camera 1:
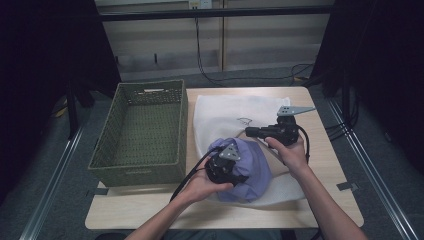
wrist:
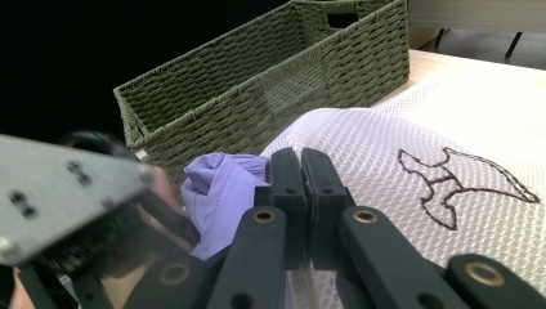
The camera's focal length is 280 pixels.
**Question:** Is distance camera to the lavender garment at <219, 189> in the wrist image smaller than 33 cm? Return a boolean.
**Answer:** true

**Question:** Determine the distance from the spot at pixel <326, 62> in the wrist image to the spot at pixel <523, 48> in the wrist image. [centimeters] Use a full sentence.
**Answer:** The actual distance between the spot at pixel <326, 62> in the wrist image and the spot at pixel <523, 48> in the wrist image is close to 179.0 cm.

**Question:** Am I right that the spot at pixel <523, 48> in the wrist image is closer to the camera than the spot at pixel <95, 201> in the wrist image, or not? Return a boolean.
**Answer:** false

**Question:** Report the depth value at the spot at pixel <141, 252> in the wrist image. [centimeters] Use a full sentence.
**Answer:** The distance from the camera to the spot at pixel <141, 252> in the wrist image is 16.8 cm.

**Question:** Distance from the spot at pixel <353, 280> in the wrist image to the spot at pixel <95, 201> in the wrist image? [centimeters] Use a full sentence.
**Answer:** From the spot at pixel <95, 201> in the wrist image to the spot at pixel <353, 280> in the wrist image it is 10.4 cm.

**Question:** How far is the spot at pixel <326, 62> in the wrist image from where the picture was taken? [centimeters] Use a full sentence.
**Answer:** The camera depth at the spot at pixel <326, 62> in the wrist image is 33.9 cm.

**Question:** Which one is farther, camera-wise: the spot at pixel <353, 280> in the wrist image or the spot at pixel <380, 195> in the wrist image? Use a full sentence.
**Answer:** Checking the spot at pixel <353, 280> in the wrist image against the spot at pixel <380, 195> in the wrist image, the farther from the camera turns out to be the spot at pixel <380, 195> in the wrist image.

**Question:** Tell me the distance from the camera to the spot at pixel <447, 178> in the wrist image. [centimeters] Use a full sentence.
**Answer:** The spot at pixel <447, 178> in the wrist image lies at roughly 19.1 cm from the camera.

